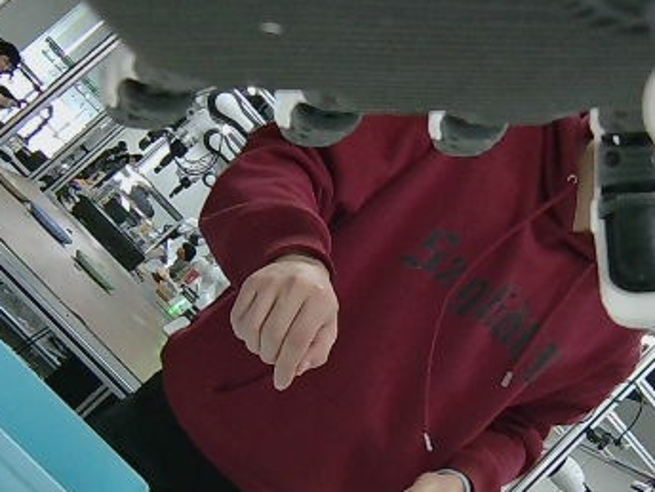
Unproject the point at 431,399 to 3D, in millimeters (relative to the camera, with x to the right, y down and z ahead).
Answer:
(149, 220, 1245)

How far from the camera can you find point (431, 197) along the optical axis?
1.218 metres

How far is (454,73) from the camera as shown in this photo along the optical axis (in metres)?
0.099

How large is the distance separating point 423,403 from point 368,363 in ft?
0.339

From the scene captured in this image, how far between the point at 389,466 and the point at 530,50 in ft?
3.965

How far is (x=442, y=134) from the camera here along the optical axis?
205mm

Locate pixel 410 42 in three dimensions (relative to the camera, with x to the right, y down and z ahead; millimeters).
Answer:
(9, -21, 94)

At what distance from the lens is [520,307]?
1.246 m

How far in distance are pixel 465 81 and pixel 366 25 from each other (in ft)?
0.048

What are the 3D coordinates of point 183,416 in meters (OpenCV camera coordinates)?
(-0.205, 0.243, 1.254)

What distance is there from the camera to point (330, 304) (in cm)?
84.2

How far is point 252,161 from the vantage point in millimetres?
1097

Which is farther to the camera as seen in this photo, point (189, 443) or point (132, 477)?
point (189, 443)

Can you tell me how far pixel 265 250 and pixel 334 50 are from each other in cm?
85.2

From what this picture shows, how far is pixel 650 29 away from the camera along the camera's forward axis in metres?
0.081

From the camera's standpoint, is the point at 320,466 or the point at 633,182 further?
the point at 320,466

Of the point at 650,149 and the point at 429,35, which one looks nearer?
the point at 429,35

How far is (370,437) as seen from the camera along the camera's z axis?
1232 millimetres

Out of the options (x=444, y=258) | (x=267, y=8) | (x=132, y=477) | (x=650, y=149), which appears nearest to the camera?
(x=267, y=8)

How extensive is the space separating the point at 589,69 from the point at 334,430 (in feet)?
3.820

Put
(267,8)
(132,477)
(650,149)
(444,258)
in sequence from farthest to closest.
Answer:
1. (444,258)
2. (132,477)
3. (650,149)
4. (267,8)

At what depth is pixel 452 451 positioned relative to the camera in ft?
4.186
